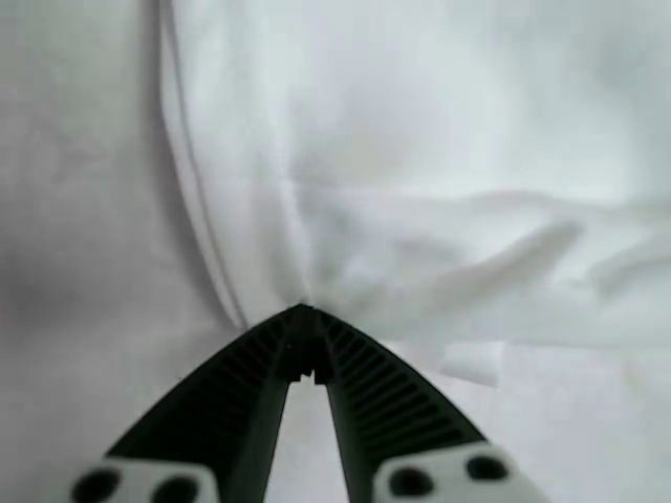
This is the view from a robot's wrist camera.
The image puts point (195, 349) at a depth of 13.0 cm.
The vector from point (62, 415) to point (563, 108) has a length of 15.6 cm.
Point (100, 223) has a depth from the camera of 12.0 cm.
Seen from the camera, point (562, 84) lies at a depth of 10.8 cm.
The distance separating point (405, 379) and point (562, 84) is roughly 7.7 cm.
